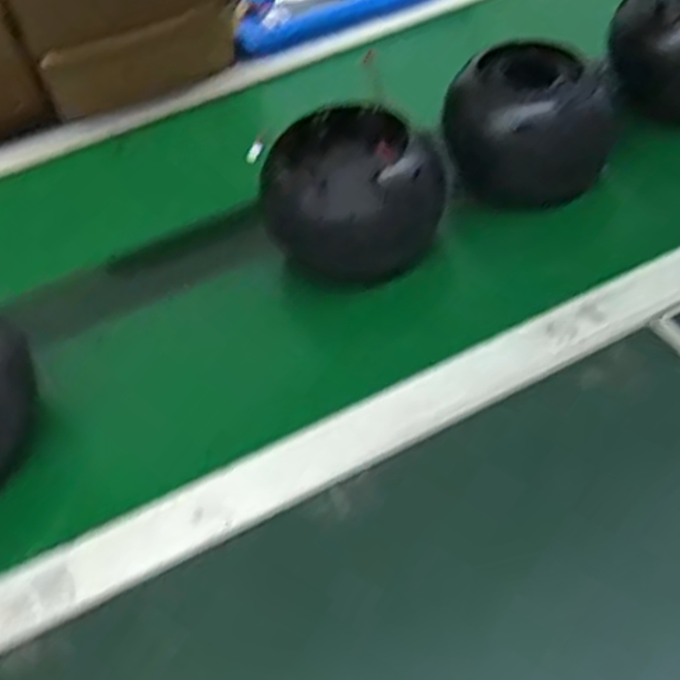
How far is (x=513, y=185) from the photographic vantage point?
2.191ft

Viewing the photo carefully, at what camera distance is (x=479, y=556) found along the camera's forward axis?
0.53m

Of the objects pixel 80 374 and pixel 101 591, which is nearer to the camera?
pixel 101 591

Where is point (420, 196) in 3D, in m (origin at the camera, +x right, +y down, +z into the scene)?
(0.057, -0.101, 0.618)

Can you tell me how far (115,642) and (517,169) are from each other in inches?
16.27

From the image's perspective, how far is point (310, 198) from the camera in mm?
604

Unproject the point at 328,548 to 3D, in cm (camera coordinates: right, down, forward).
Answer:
(-0.6, 12.0, 53.5)

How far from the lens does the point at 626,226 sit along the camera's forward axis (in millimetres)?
752

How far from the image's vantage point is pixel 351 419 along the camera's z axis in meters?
0.56

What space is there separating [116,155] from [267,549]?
46.1 centimetres

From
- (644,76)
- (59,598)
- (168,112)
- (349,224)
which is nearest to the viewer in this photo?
(59,598)

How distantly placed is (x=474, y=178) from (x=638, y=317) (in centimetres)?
16.8

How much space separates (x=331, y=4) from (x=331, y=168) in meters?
0.39

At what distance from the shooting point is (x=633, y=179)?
734 mm

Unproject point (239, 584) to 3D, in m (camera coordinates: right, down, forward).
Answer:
(-0.057, 0.139, 0.530)

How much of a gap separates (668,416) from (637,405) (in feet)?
0.06

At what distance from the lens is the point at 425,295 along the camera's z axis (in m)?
0.72

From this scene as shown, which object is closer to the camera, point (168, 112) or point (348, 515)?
point (348, 515)

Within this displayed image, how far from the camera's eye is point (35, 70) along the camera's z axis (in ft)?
2.64

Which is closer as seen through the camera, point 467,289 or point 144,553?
point 144,553

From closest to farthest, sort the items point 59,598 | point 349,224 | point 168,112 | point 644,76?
1. point 59,598
2. point 349,224
3. point 644,76
4. point 168,112

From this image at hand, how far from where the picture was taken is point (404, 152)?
24.04 inches

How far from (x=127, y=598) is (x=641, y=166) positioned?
0.51 m
